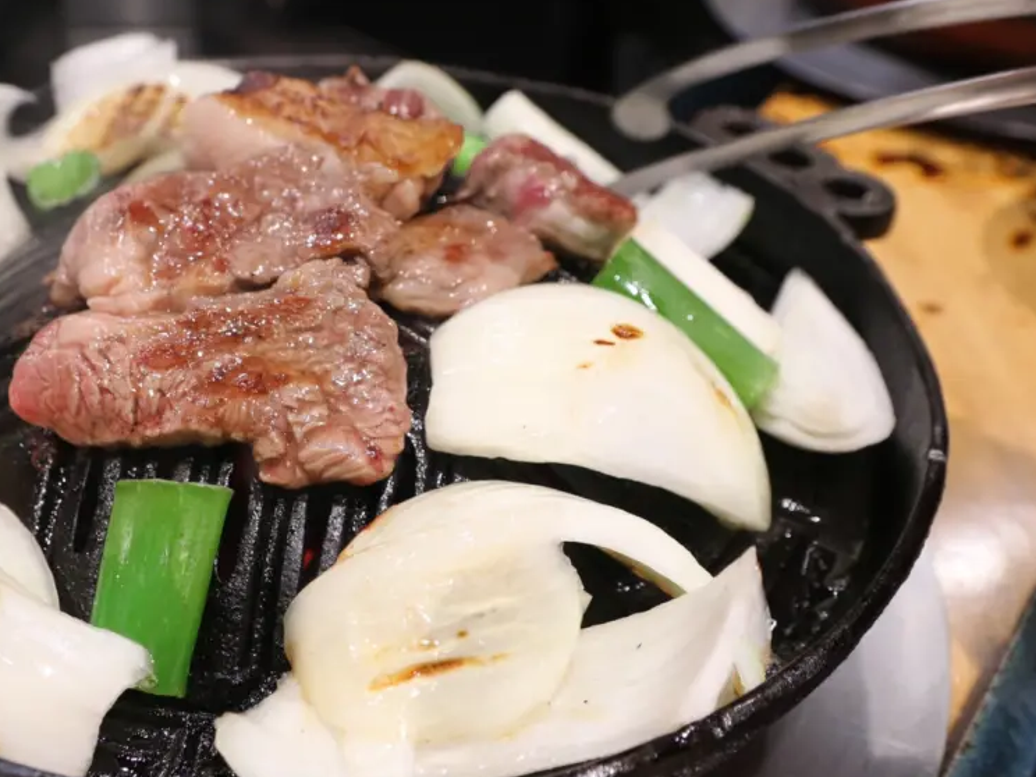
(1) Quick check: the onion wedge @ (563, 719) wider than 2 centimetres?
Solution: Yes
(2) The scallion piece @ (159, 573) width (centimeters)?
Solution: Approximately 2.0 centimetres
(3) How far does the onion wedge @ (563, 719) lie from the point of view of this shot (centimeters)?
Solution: Approximately 25.1 centimetres
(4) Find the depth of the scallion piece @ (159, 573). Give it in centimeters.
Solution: Approximately 26.9 centimetres
